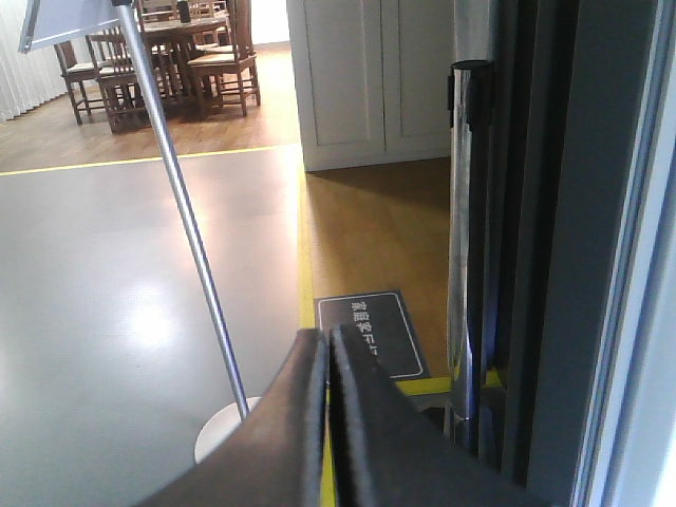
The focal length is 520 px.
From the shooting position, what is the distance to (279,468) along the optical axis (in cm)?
6.5

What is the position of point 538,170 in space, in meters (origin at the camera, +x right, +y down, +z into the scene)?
(0.127, -0.035, 0.315)

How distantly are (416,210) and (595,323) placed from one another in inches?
80.03

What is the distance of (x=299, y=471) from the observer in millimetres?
64

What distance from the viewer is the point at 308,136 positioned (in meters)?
2.856

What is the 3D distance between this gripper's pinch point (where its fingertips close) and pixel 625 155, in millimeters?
215

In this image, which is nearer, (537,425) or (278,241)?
(537,425)

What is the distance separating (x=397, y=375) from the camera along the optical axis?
1412 mm

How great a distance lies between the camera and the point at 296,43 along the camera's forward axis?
264.0cm

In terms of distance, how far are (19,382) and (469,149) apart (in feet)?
4.786

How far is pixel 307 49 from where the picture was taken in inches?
104.42

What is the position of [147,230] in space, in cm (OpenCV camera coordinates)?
(-83.4, 1.0, 245.1)

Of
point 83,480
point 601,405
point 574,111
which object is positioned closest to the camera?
point 574,111

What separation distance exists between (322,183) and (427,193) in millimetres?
562

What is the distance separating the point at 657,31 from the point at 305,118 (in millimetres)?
2640

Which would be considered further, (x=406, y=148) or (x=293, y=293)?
(x=406, y=148)

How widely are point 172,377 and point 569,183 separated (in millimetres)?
1412

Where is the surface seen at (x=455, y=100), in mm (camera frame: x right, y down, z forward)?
(205, -201, 824)

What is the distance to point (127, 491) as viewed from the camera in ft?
3.845

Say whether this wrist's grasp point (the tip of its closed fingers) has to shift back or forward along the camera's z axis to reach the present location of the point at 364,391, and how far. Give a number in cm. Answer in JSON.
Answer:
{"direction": "back", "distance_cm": 3.4}

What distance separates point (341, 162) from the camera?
2.933 metres

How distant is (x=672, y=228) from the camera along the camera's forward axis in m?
0.269

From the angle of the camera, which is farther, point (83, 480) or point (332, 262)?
point (332, 262)

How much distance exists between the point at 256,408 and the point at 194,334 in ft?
5.469

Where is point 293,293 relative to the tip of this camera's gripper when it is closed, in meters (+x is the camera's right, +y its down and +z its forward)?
(-0.114, 0.196, 1.702)

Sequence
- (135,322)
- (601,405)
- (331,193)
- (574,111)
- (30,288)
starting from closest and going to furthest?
(574,111), (601,405), (135,322), (30,288), (331,193)

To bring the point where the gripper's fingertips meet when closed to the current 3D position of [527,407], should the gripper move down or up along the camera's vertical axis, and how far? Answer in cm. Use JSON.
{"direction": "down", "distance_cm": 9.8}
